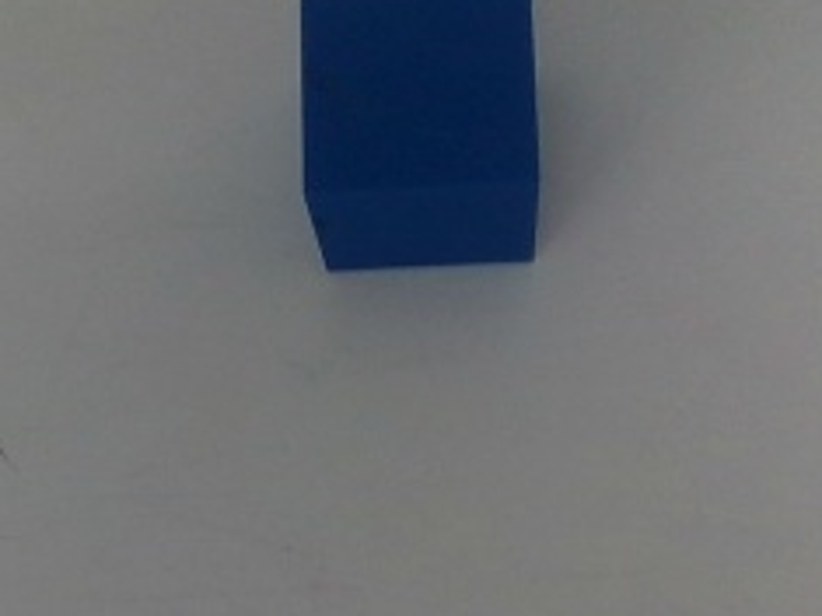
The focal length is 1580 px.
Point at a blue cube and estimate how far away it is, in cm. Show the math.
Location: (421, 169)
Edges: (306, 123), (533, 113)
Span in the image = sqrt((533 - 306)^2 + (123 - 113)^2) = 227 px
True span: about 4.7 cm
Distance = focal length * true span / span in the image = 1580 * 4.7 / 227 = 32.7 cm
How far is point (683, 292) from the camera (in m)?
0.371
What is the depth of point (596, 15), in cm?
38.7
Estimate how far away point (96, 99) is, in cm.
39.7
